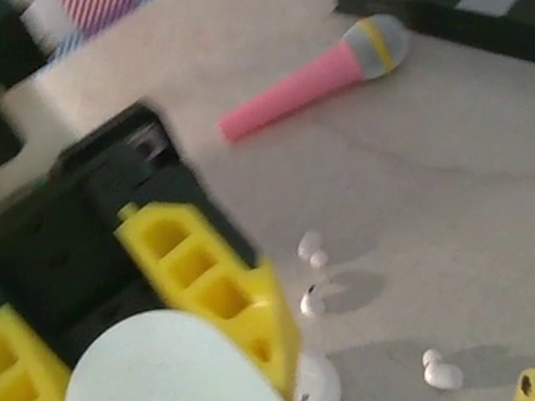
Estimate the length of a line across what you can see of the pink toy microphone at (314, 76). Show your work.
Physical size ≈ 17.8 cm
Endpoints: (219, 124), (406, 31)
Apparent size = √((406 − 219)² + (124 − 31)²) = 209 px
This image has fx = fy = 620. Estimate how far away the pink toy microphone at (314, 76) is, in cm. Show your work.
Distance from the camera = focal length × physical size ÷ apparent size = 620 × 17.8 ÷ 209 = 52.8 cm
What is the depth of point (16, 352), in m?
0.149
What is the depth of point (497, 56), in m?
0.521
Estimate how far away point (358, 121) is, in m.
0.526
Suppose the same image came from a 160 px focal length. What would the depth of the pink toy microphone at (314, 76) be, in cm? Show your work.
Distance from the camera = focal length × physical size ÷ apparent size = 160 × 17.8 ÷ 209 = 13.6 cm
